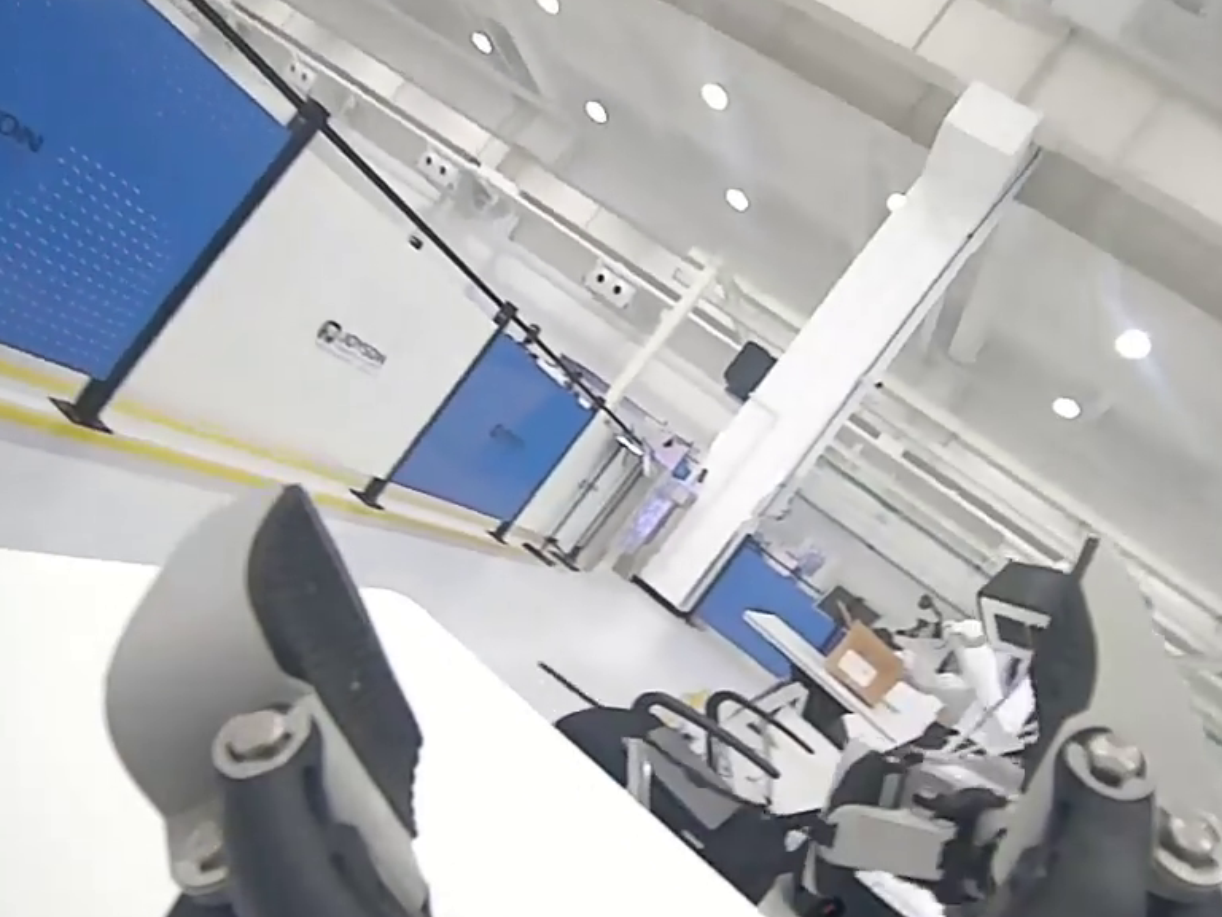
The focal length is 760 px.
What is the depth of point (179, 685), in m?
0.075
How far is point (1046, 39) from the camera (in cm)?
355.4
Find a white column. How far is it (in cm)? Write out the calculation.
Pixel: (980, 148)
Edges: (664, 597), (1017, 104)
Apparent size = sqrt((1017 - 664)^2 + (597 - 104)^2) = 606 px
Actual size ≈ 307.8 cm
Distance from the camera = focal length * actual size / apparent size = 760 * 307.8 / 606 = 386.0 cm
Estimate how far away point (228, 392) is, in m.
2.629
